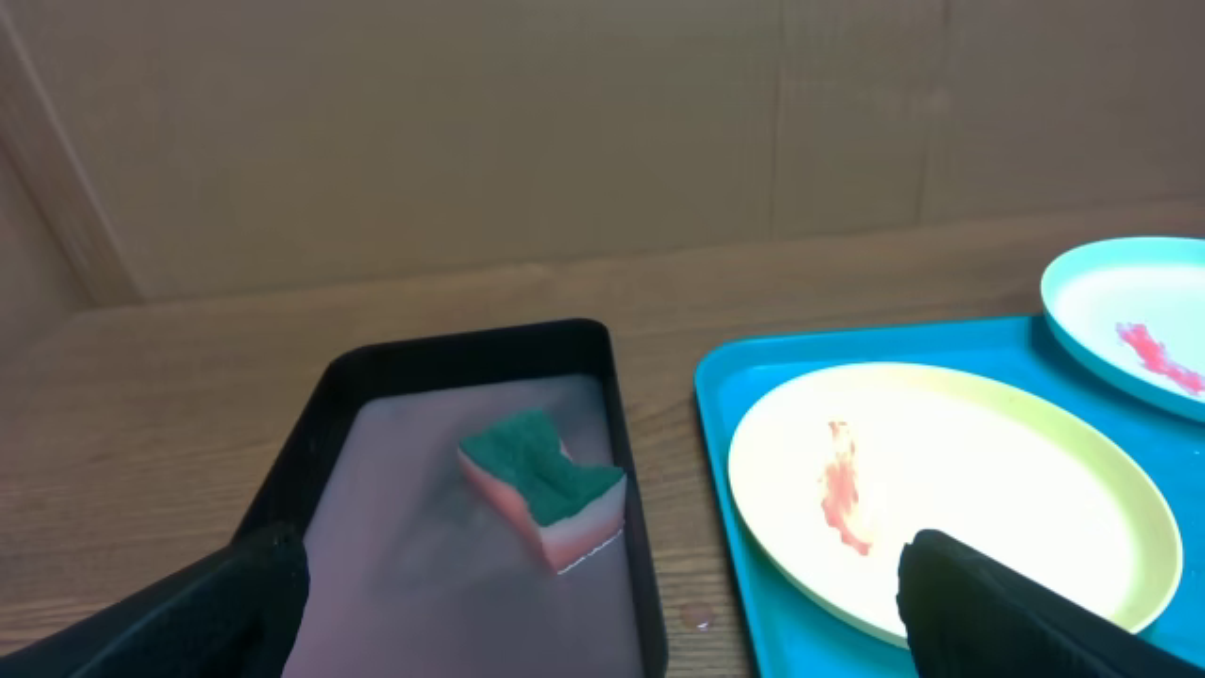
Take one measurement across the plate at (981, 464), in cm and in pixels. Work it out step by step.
Real span ≈ 18.2 cm
Edges: (741, 512), (1156, 489)
Span in pixels = √((1156 − 741)² + (512 − 489)²) = 416 px
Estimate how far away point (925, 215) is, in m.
0.601
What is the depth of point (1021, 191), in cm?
59.1
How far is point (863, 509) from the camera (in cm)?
29.9
